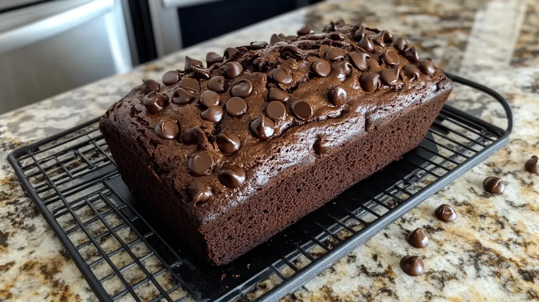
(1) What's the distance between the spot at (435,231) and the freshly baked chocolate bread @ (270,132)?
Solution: Measured in 3D, the distance from the spot at (435,231) to the freshly baked chocolate bread @ (270,132) is 4.6 inches.
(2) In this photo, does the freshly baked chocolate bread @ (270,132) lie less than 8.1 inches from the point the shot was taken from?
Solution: no
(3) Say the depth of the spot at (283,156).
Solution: The z-distance from the camera to the spot at (283,156) is 13.8 inches.
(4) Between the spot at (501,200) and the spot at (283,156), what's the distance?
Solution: Between the spot at (501,200) and the spot at (283,156), the distance is 5.8 inches.
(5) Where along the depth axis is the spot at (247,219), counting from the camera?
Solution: From the viewpoint of this photo, the spot at (247,219) is 13.9 inches away.
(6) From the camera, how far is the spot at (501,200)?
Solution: Looking through the camera, the spot at (501,200) is about 15.7 inches away.
